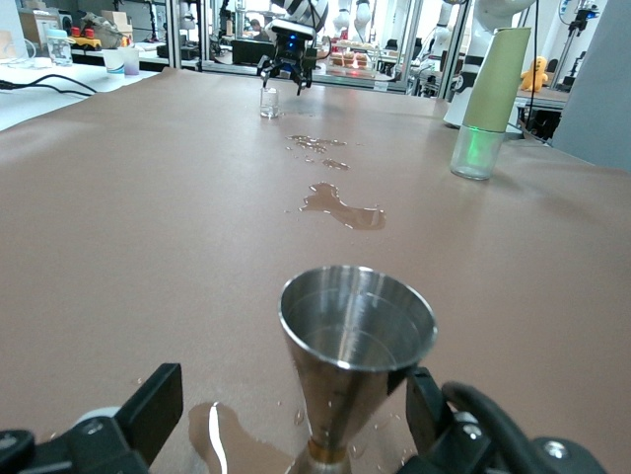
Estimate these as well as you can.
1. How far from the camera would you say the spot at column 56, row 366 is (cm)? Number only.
22.5
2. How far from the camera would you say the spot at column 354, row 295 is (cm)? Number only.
13.4
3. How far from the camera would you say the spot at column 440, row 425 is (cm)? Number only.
11.4
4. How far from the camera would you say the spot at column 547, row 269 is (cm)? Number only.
40.1
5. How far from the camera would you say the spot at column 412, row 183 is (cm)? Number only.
60.5
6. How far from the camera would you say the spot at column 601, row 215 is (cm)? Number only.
56.6
